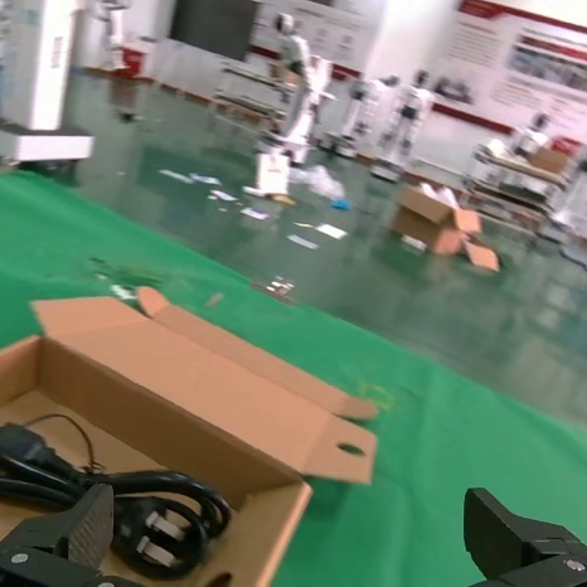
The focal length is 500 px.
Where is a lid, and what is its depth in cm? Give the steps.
Location: (154, 359)
Opposite edges: (41, 302), (371, 473)
Size in the image = √((371 − 41)² + (473 − 302)²) = 372 px
Real size ≈ 31.7 cm
Distance from the camera = focal length × real size ÷ size in the image = 500 × 31.7 ÷ 372 = 42.6 cm
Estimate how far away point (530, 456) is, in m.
0.54
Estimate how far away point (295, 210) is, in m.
3.99
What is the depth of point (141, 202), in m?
3.22
